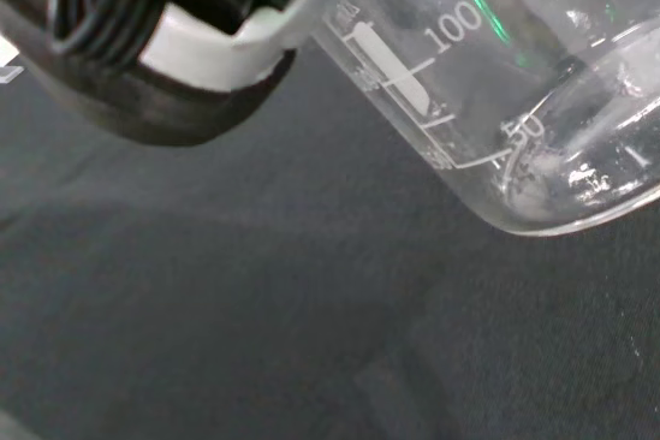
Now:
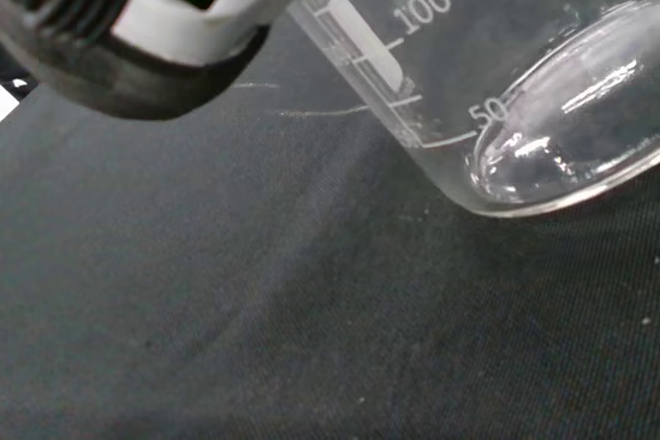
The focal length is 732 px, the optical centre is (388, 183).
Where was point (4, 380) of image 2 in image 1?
[279, 208]
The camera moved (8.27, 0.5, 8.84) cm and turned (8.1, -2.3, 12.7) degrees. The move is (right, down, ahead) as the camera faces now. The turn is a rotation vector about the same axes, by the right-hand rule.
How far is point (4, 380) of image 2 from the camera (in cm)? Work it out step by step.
Same point in image 1: (279, 208)
Lens distortion: small
Without the rotation = (279, 208) rotated by (-8.1, 2.3, -12.7) degrees = (327, 332)
Parallax in x = 327 − 4 = 323 px
Pixels from centre = 327 − 388 = -61 px
Depth = (focal length × move right − pixels from centre × move ahead) ÷ parallax = (732 × 8.27 − (-61) × 8.84) ÷ 323 = (6053.64 − (-539.24)) ÷ 323 = 6592.88 ÷ 323 = 20.4 cm
